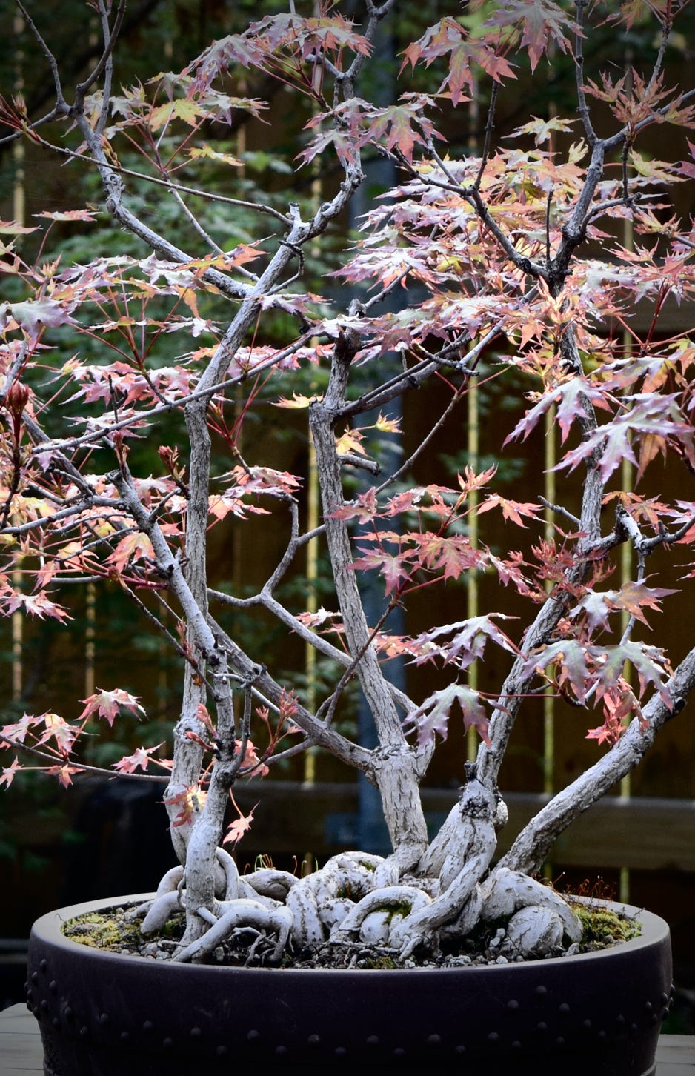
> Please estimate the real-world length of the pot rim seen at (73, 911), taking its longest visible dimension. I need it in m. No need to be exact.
0.4
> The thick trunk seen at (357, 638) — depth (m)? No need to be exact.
1.3
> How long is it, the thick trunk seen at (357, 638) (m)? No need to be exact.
0.4
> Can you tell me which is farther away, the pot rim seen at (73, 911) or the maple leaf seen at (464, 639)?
pot rim
